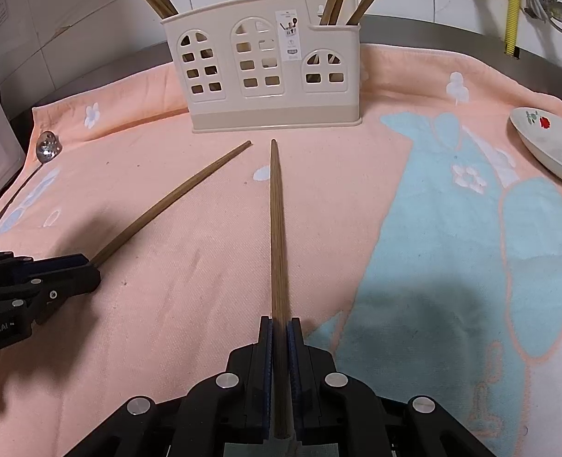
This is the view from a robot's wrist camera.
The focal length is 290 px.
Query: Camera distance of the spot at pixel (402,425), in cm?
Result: about 5.7cm
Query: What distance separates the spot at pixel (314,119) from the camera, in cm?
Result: about 27.7cm
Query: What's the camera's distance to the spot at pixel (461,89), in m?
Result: about 0.296m
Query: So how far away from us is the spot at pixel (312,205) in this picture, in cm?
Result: about 19.0cm
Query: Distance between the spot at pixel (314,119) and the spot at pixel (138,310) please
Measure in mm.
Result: about 236mm
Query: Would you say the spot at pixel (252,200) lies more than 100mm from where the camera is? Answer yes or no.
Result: yes
